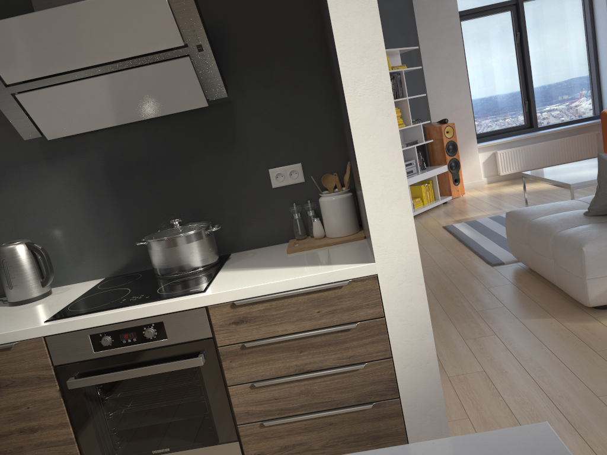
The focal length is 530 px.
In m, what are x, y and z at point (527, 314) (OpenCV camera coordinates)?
(1.33, 0.52, 3.13)

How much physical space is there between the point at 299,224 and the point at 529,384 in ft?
4.21

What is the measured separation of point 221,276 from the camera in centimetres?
202

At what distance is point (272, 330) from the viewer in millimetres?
1831

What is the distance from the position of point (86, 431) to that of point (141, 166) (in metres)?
1.10

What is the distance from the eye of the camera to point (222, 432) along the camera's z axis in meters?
1.91

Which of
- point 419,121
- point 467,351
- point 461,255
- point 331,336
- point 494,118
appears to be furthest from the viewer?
point 494,118

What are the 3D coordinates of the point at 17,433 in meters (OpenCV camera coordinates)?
(-1.06, 0.76, 1.94)

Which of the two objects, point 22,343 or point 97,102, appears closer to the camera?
point 22,343

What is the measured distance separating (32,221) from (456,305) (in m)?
2.55

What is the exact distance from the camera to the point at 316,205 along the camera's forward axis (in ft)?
7.71

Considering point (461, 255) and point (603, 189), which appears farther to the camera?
point (461, 255)

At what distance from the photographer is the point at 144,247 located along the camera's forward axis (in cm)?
241

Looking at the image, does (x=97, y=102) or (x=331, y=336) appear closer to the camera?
(x=331, y=336)

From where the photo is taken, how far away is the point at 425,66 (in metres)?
7.33

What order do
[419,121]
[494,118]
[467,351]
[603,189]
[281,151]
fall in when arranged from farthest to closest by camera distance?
[494,118] → [419,121] → [603,189] → [467,351] → [281,151]

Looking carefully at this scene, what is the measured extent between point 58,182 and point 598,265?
9.11ft

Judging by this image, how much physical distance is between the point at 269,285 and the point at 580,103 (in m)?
7.62

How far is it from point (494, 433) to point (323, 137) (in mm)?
1684

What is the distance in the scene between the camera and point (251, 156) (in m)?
2.32

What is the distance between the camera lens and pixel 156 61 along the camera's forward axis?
81.4 inches

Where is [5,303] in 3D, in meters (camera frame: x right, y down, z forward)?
(-1.34, 0.34, 2.36)

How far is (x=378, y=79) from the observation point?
1.66 meters
